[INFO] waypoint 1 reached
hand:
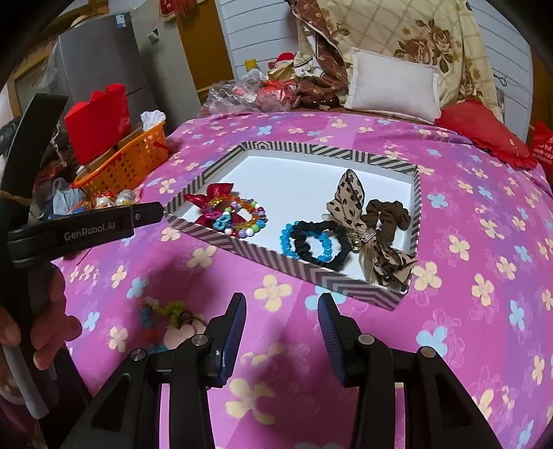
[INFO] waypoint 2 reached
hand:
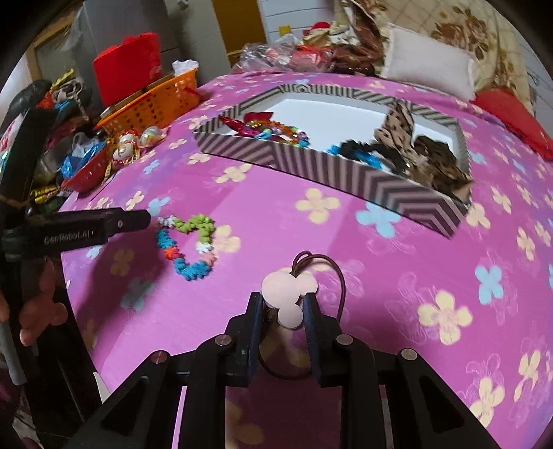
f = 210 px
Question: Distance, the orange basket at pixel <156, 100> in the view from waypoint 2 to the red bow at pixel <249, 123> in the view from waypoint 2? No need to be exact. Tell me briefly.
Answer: roughly 15 in

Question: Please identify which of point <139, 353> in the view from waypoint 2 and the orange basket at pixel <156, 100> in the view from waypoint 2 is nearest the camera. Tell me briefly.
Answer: Point <139, 353> in the view from waypoint 2, it seems.

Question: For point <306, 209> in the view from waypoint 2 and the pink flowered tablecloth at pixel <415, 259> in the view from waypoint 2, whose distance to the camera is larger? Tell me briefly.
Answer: Point <306, 209> in the view from waypoint 2 is further.

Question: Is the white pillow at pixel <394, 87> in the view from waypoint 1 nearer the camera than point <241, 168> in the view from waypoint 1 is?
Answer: No

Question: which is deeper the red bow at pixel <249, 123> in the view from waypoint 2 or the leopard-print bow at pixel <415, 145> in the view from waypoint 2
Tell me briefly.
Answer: The farther one is the red bow.

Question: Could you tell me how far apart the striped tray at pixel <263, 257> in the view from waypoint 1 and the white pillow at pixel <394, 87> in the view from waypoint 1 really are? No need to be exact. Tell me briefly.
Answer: Approximately 35 in.

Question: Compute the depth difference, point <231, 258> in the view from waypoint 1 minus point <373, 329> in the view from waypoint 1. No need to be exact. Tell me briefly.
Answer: Point <231, 258> in the view from waypoint 1 is 3 in farther back.

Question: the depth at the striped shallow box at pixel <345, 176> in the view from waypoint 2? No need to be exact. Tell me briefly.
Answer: 6 in, roughly.

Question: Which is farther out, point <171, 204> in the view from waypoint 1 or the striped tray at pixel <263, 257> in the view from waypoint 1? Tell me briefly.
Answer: Point <171, 204> in the view from waypoint 1 sits farther back.

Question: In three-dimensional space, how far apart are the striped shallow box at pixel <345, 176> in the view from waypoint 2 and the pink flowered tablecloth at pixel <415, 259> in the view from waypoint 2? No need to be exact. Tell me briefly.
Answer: Just about 3 in.

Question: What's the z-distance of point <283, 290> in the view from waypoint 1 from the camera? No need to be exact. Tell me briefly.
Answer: The camera is 8 in from point <283, 290> in the view from waypoint 1.

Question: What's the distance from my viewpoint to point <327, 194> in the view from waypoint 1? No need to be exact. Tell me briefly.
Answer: Point <327, 194> in the view from waypoint 1 sits about 12 in away.

